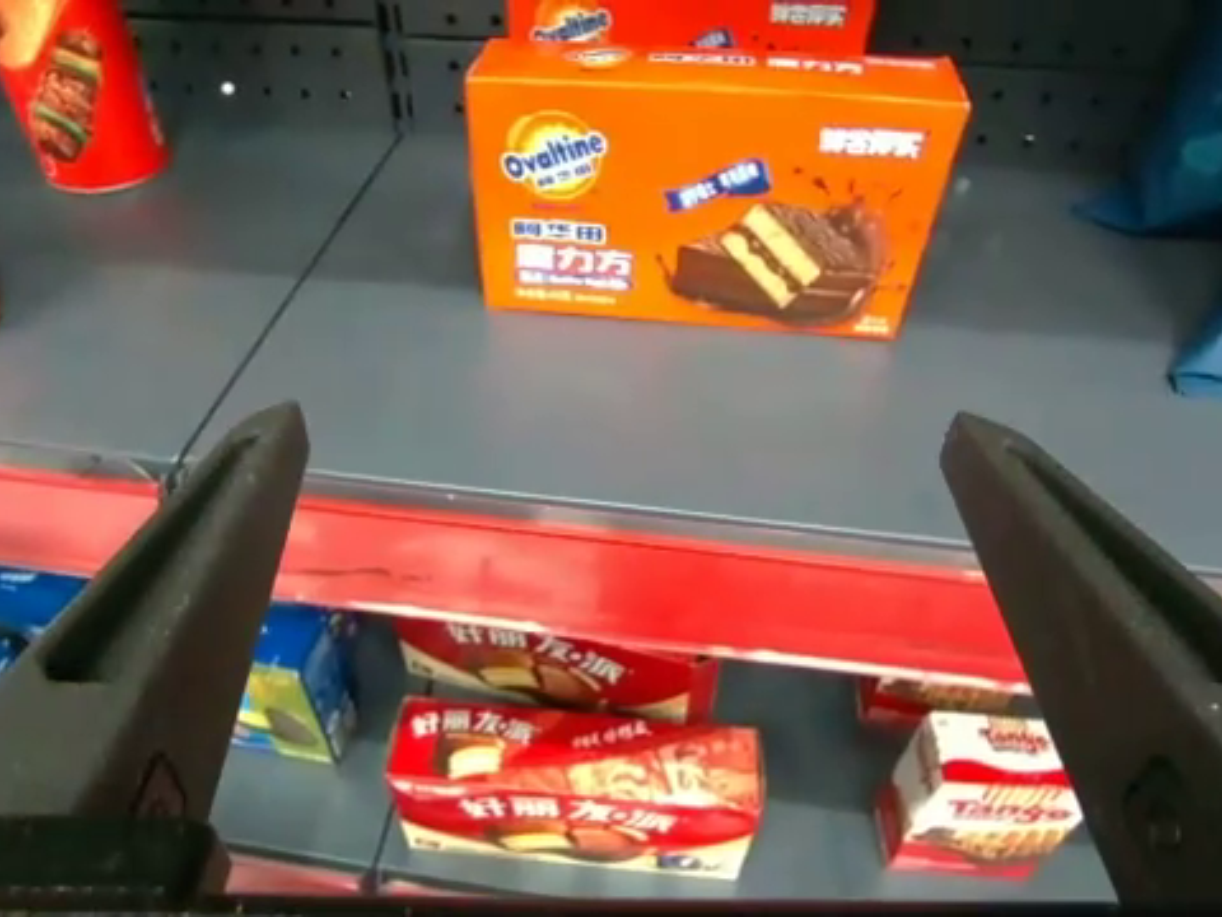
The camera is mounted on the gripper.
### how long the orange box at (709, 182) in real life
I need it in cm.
Approx. 19 cm.

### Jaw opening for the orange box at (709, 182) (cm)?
Approx. 11 cm.

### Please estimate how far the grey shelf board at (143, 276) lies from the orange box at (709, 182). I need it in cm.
Approx. 26 cm.

